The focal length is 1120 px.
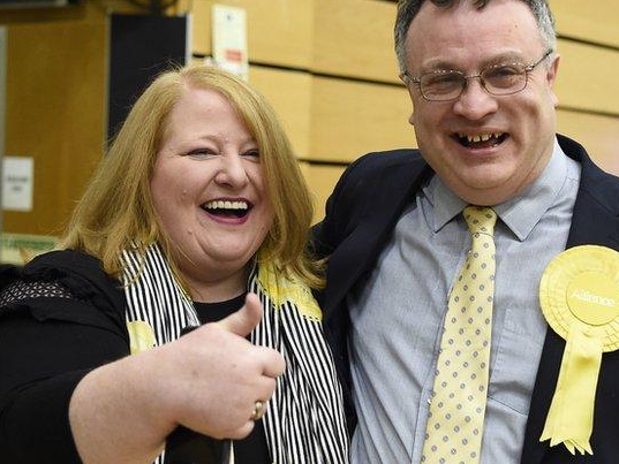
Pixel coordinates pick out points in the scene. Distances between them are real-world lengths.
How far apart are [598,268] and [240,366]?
0.83m

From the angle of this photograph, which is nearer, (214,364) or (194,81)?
(214,364)

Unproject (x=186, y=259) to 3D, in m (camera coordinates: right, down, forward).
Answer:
(-0.19, 0.04, 1.71)

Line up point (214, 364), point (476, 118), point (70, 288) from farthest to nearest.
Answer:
point (476, 118), point (70, 288), point (214, 364)

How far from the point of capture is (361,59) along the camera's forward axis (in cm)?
471

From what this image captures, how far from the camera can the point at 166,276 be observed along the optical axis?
5.32 ft

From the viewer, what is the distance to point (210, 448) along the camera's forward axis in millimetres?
1048

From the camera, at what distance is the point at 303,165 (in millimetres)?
4418

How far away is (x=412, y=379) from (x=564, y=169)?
0.43m

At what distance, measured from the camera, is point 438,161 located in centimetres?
180

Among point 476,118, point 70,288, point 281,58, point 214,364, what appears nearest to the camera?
point 214,364

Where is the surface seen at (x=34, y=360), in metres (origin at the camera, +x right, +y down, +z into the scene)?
(-0.31, 0.15, 1.27)

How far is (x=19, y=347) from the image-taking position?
1.30 m

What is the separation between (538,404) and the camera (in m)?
1.61

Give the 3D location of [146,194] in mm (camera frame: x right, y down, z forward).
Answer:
(-247, -58, 1714)

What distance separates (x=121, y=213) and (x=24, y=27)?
2833mm

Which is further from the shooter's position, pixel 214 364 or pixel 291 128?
pixel 291 128

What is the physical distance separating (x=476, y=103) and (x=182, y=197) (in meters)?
0.47

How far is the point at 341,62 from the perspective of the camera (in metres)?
4.63

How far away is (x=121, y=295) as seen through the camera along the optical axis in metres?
1.54

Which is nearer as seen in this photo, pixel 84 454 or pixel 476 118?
pixel 84 454

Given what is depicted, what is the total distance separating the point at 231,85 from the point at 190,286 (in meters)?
0.32

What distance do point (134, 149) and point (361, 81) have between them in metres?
3.10
